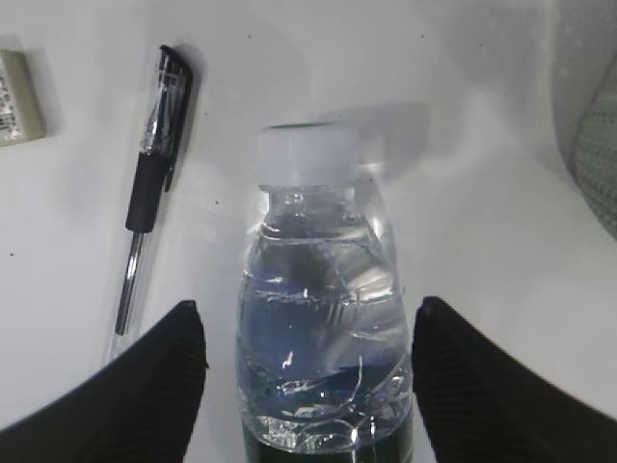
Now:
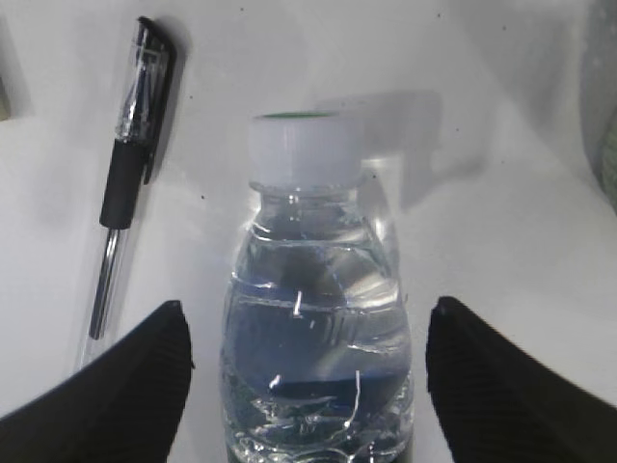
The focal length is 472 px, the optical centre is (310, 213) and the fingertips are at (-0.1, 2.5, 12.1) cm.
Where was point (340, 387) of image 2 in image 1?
[344, 370]
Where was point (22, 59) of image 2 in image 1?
[57, 83]
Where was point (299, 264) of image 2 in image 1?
[306, 261]
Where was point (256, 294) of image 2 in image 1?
[267, 289]
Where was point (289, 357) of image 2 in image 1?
[298, 345]
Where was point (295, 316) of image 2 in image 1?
[302, 308]
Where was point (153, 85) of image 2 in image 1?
[173, 104]
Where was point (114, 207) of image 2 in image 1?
[138, 213]
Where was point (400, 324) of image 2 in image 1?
[398, 315]
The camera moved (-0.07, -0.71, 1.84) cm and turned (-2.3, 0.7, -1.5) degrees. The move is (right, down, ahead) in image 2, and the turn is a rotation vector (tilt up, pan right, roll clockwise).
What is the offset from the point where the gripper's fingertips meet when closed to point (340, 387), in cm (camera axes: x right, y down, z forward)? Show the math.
Same point in image 1: (344, 370)
Lens distortion: small
Corrected for the turn = (344, 370) rotated by (2.3, -0.7, 1.5) degrees = (334, 350)
Shift in y = 350 - 387 = -37 px
Pixels from centre = 350 - 213 = 137 px
Depth = (focal length × move down - pixels from centre × move ahead) / shift = (472 × (-0.71) - 137 × 1.84) / (-37) = (-335.12 - 252.08) / (-37) = -587.2 / (-37) = 15.9 cm
Right of the camera = (x - centre x) × depth / focal length = (340 - 310) × 15.9 / 472 = 1.0 cm
Down from the camera = (y - centre y) × depth / focal length = (387 - 213) × 15.9 / 472 = 5.9 cm
From the fingertips = (right, down, depth) - fingertips = (1.0, 5.9, 15.9) - (-0.1, 2.5, 12.1) = (1.1, 3.4, 3.8) cm
Between the fingers? no
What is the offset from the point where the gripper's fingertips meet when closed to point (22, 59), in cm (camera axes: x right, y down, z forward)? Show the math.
Same point in image 1: (57, 83)
Lens distortion: small
Corrected for the turn = (57, 83) rotated by (2.3, -0.7, 1.5) degrees = (50, 55)
Shift in x = 50 - 22 = 28 px
Pixels from centre = 50 - 310 = -260 px
Depth = (focal length × move right - pixels from centre × move ahead) / shift = (472 × (-0.07) - (-260) × 1.84) / 28 = (-33.04 - (-478.4)) / 28 = 445.36 / 28 = 15.9 cm
Right of the camera = (x - centre x) × depth / focal length = (22 - 310) × 15.9 / 472 = -9.7 cm
Down from the camera = (y - centre y) × depth / focal length = (59 - 213) × 15.9 / 472 = -5.2 cm
From the fingertips = (right, down, depth) - fingertips = (-9.7, -5.2, 15.9) - (-0.1, 2.5, 12.1) = (-9.6, -7.7, 3.8) cm
Between the fingers? no
